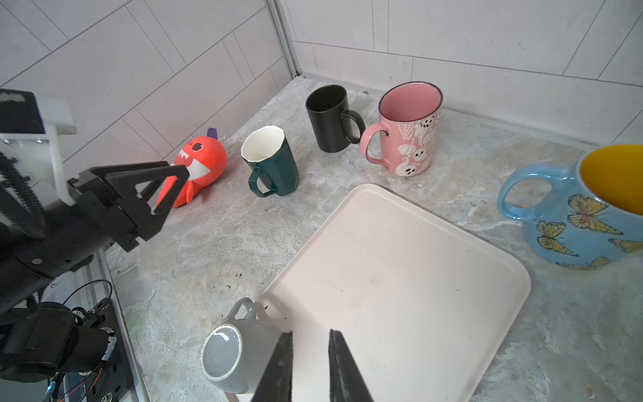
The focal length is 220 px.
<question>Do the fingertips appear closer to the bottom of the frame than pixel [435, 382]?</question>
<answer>no</answer>
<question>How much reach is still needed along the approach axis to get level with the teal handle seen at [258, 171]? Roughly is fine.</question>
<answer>~0.32 metres</answer>
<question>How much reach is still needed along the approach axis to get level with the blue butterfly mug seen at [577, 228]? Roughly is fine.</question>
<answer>~0.14 metres</answer>
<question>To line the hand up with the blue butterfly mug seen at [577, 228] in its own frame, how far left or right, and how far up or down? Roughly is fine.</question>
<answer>0.28 metres right and 0.03 metres down</answer>
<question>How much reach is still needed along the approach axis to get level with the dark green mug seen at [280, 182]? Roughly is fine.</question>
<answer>~0.35 metres</answer>
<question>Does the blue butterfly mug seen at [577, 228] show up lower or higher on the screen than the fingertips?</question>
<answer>higher</answer>
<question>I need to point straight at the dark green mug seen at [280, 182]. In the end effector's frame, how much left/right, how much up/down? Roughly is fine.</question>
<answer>0.07 metres left and 0.06 metres down</answer>
